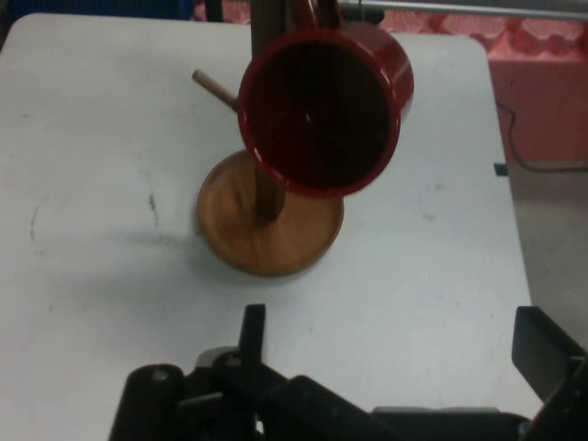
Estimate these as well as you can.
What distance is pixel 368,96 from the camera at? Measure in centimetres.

40.5

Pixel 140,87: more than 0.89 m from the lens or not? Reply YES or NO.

NO

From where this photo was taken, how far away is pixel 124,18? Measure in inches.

28.5

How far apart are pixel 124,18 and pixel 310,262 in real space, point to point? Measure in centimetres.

42.3

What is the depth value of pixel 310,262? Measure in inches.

21.3

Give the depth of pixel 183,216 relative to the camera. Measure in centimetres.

57.8

